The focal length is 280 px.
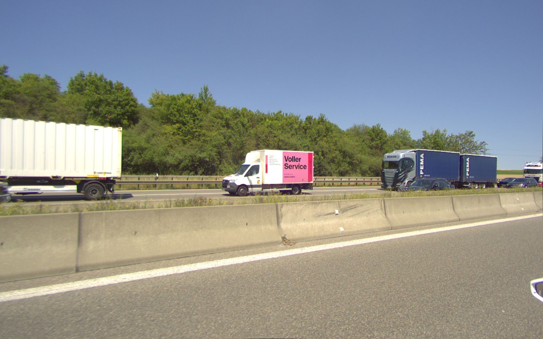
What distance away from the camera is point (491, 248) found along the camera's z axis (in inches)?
220

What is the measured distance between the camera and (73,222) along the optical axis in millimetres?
4175

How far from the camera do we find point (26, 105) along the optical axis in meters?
35.1

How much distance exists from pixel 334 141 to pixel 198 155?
27609mm

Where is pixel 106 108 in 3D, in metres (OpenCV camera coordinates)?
(-22.43, -8.12, 37.38)

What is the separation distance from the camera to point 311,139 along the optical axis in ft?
155

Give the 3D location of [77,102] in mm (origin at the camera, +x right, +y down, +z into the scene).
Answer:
(-25283, -8606, 35819)

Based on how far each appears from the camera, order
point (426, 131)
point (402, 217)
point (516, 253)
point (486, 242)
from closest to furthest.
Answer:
1. point (516, 253)
2. point (486, 242)
3. point (402, 217)
4. point (426, 131)

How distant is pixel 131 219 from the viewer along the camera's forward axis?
4.58 meters

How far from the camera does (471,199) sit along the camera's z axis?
10306 mm

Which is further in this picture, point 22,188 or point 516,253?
point 22,188

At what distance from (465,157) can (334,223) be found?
33.3 metres

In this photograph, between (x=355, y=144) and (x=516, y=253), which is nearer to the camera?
(x=516, y=253)

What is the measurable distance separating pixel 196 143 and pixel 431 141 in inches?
2294

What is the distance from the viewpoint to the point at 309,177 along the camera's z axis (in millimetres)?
21355

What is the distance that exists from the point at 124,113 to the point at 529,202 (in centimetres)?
4160

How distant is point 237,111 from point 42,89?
2581 cm

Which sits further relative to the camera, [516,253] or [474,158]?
[474,158]

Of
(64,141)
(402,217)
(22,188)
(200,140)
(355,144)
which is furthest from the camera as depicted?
(355,144)

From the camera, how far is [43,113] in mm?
34400

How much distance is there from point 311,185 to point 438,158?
673 inches

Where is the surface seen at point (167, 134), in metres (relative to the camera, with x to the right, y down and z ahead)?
(-14.04, -4.65, 36.84)

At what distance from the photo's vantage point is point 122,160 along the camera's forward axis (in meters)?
15.4
